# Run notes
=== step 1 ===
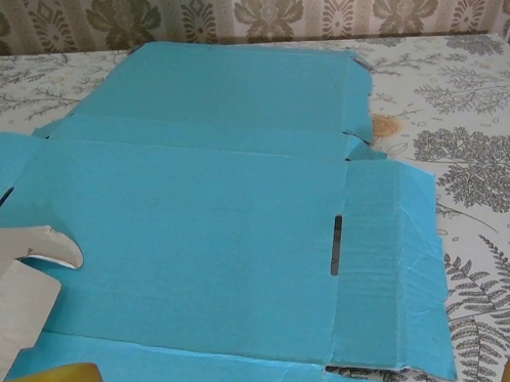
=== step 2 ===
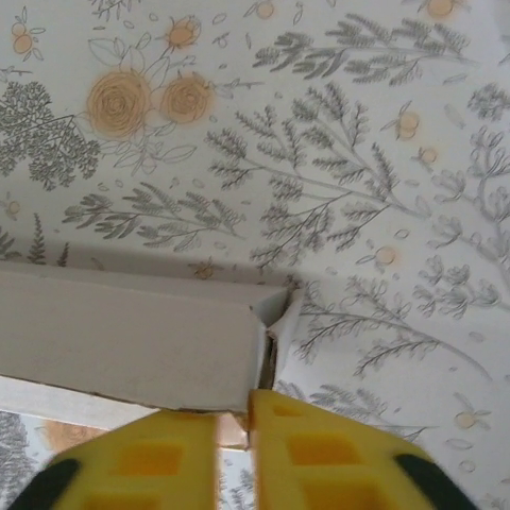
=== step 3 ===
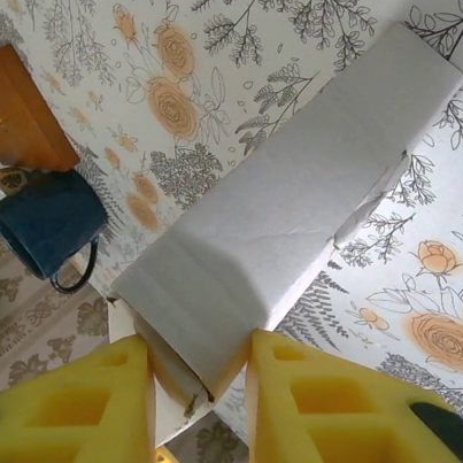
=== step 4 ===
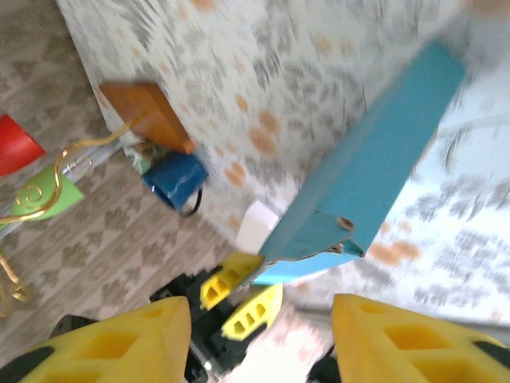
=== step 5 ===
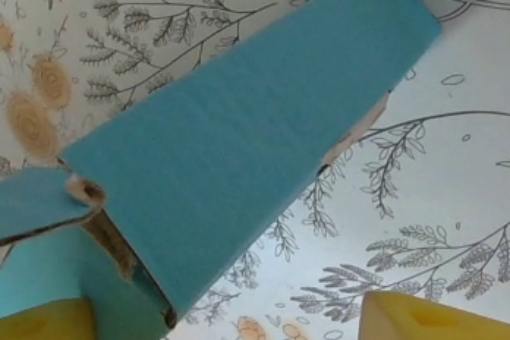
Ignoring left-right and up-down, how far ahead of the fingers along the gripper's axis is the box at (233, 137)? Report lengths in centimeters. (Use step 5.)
2.3

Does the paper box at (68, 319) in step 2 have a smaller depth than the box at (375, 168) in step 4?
Yes.

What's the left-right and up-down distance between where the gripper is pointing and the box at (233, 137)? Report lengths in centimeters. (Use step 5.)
0.1 to the right, then 2.2 up

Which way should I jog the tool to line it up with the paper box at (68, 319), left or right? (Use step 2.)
left

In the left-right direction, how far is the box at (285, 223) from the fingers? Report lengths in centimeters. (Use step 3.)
1.9 to the right

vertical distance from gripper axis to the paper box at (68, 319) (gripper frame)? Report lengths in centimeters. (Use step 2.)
1.1 up

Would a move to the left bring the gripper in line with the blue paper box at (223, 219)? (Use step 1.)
Yes.

